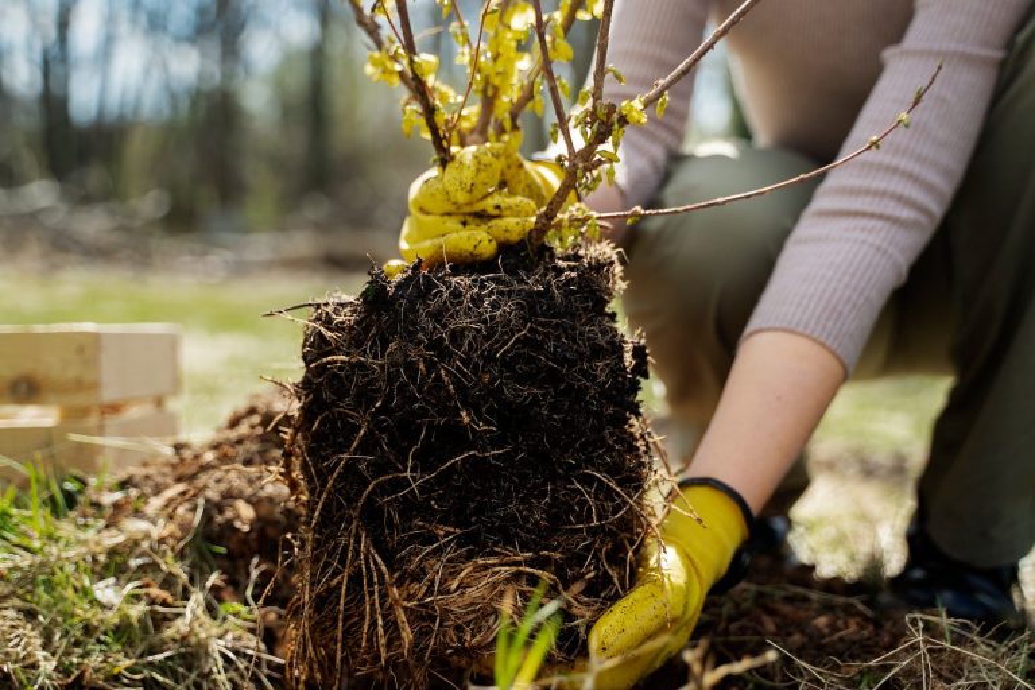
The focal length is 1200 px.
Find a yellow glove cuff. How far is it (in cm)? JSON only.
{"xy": [706, 526], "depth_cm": 69.5}
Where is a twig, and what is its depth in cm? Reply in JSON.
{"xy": [778, 185], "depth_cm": 63.0}
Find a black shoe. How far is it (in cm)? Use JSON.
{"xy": [954, 585], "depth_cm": 87.9}
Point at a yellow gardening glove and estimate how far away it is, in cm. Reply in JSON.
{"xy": [473, 206], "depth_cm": 69.5}
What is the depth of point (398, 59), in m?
0.683
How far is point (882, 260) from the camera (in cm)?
76.2
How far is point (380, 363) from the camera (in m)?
0.636
